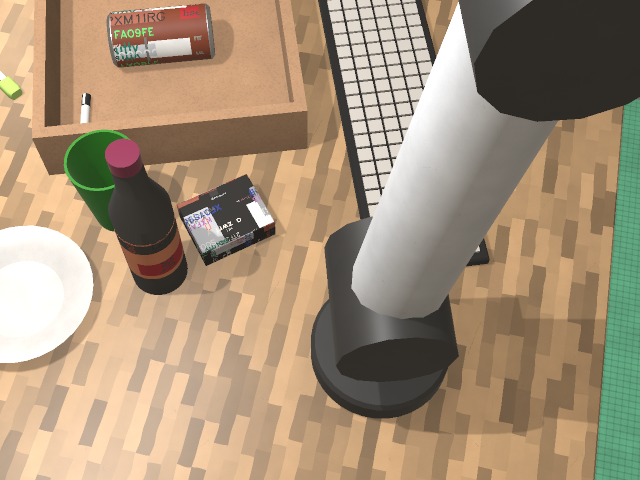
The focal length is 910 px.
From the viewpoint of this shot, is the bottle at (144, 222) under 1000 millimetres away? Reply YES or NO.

YES

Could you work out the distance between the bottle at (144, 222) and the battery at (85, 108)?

290 millimetres

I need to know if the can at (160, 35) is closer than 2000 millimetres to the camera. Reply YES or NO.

YES

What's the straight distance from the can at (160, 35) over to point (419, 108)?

566 millimetres

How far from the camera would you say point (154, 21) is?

1067 millimetres

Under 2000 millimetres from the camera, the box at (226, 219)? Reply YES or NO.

YES

